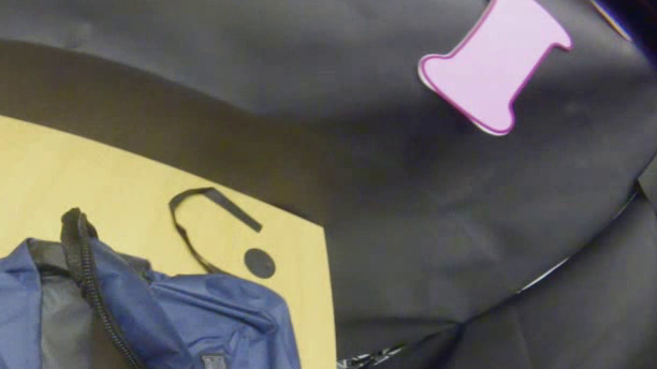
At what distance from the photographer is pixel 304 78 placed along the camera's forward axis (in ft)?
1.546

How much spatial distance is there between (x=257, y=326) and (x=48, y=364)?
24.2 centimetres

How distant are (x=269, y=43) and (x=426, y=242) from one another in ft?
1.546

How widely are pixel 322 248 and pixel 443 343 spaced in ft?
1.442

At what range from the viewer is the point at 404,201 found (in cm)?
61.9

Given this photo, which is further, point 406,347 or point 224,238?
point 406,347

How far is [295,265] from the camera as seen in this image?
23.15 inches

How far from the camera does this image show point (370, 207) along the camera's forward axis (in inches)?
25.12

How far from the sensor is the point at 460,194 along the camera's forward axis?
1.957 ft

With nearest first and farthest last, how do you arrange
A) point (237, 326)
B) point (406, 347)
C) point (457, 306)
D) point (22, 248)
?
point (22, 248) < point (237, 326) < point (457, 306) < point (406, 347)

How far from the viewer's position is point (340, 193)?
2.047 ft

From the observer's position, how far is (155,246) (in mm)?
437

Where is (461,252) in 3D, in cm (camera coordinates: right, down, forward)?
(27.1, 12.6, 67.2)

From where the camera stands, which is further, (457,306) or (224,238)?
(457,306)

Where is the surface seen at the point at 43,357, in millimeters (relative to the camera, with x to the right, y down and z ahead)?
(-259, 171, 210)

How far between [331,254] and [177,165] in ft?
1.177

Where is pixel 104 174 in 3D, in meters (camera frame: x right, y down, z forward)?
(-0.340, -0.038, 0.483)

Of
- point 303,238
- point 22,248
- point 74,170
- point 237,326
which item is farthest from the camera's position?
point 303,238

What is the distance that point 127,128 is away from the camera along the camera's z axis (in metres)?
0.509

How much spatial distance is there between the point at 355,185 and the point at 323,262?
0.173 m

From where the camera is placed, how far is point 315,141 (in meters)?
0.542

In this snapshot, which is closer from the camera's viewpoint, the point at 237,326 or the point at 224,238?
the point at 237,326
